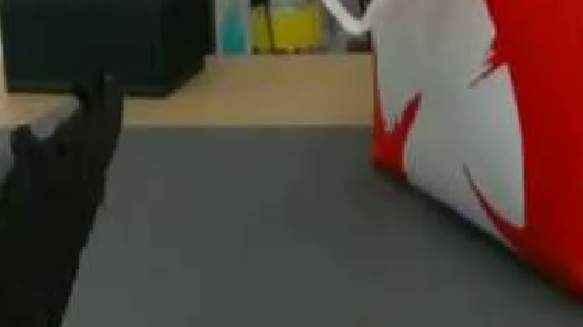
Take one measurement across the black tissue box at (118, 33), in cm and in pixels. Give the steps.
Real size ~ 22.8 cm
Edge pixels: (0, 32), (204, 35)
Size in pixels = sqrt((204 - 0)**2 + (35 - 32)**2) = 204 px
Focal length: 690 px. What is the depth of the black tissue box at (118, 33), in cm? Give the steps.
Distance from the camera = focal length * real size / size in pixels = 690 * 22.8 / 204 = 77.1 cm
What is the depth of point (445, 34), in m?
0.407
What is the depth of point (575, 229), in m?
0.371
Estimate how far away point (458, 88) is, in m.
0.409
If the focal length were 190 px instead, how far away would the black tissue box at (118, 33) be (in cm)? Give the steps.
Distance from the camera = focal length * real size / size in pixels = 190 * 22.8 / 204 = 21.2 cm
